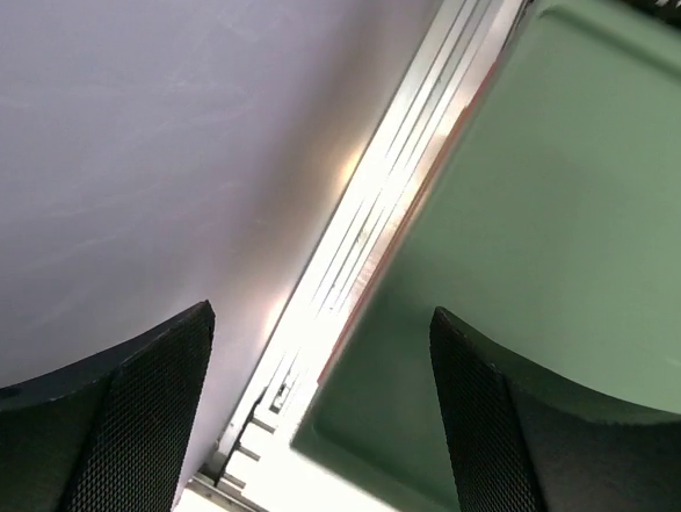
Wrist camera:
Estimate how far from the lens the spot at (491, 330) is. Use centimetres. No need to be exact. That's 15 centimetres.
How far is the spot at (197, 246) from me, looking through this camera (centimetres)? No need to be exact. 15 centimetres or so.
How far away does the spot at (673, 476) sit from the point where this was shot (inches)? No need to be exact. I'd estimate 2 inches.
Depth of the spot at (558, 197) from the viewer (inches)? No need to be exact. Depth: 6 inches.
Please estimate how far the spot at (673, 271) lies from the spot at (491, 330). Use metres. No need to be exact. 0.06 metres or so.
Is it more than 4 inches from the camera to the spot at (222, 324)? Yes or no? Yes
